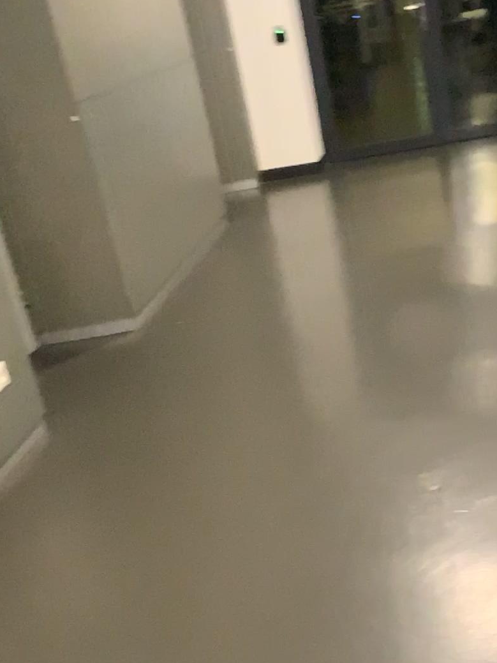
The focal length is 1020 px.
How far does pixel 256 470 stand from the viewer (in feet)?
10.6

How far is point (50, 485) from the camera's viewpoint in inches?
138

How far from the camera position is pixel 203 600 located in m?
2.60

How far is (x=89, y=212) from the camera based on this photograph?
483cm

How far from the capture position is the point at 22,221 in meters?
4.77

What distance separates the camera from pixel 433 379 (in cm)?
361

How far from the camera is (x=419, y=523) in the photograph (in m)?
2.72

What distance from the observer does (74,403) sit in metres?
4.22

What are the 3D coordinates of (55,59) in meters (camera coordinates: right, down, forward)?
(-0.87, -1.23, 4.73)

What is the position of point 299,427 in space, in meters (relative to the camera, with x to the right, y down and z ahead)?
(0.18, 0.33, 3.47)

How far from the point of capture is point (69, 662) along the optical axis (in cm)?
248
